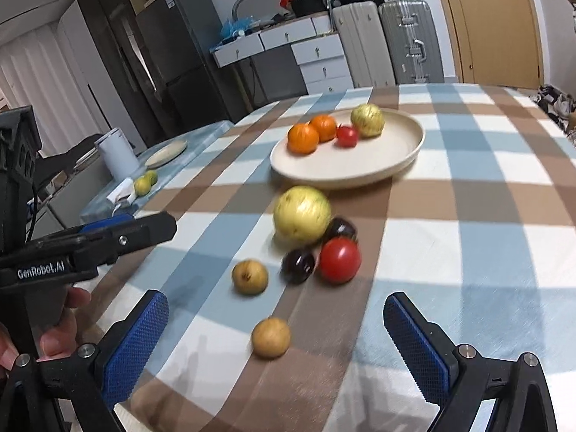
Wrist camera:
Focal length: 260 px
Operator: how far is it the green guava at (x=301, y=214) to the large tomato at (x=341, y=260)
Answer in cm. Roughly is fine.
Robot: 5 cm
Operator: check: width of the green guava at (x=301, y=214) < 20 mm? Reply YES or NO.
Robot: NO
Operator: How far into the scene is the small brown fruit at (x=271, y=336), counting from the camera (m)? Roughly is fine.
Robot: 0.15 m
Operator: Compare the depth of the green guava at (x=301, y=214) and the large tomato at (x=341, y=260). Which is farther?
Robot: The green guava
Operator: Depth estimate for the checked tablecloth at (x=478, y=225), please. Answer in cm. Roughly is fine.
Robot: 17 cm
